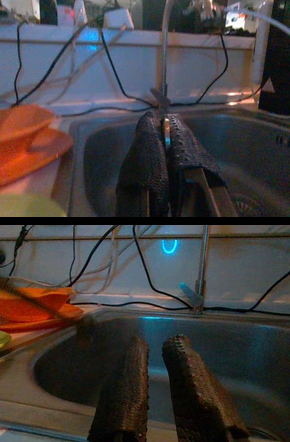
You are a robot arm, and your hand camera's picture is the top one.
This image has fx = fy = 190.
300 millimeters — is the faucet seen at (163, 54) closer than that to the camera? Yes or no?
no
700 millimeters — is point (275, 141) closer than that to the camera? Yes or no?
yes
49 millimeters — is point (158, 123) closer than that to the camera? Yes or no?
no
